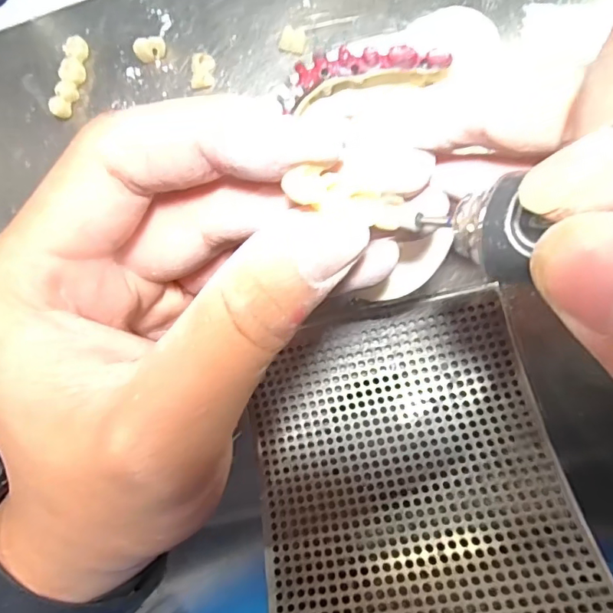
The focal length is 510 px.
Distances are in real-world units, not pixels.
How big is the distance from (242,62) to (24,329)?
0.140 meters

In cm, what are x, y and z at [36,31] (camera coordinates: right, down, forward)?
(-11.4, -11.6, 20.1)

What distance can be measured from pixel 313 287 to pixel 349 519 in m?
0.099

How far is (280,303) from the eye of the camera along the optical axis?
106 mm

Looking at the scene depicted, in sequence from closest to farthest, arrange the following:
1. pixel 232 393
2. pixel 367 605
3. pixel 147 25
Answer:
pixel 232 393
pixel 367 605
pixel 147 25

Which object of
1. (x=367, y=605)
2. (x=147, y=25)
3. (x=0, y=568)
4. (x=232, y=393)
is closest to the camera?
(x=232, y=393)

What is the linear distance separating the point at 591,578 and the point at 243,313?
0.413 ft

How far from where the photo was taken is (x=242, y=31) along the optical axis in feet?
0.635

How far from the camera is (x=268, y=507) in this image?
17.9cm

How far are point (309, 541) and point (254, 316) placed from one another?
0.103 m

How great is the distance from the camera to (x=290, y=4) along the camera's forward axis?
0.626 feet

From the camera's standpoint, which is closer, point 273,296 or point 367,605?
point 273,296

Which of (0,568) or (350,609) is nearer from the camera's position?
(0,568)

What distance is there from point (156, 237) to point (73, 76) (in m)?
0.126

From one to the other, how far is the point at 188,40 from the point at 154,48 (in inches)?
0.55

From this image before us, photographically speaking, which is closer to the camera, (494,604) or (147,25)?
(494,604)

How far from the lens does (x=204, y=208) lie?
113 mm

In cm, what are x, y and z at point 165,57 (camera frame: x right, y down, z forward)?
(-5.7, -10.0, 19.6)

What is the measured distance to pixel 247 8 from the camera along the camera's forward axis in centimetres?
19.3

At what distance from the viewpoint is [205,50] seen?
19.4 centimetres

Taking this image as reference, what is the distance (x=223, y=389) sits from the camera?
10.2cm

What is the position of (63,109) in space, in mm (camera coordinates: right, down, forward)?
(-99, -80, 197)

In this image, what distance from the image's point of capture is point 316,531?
6.82 inches
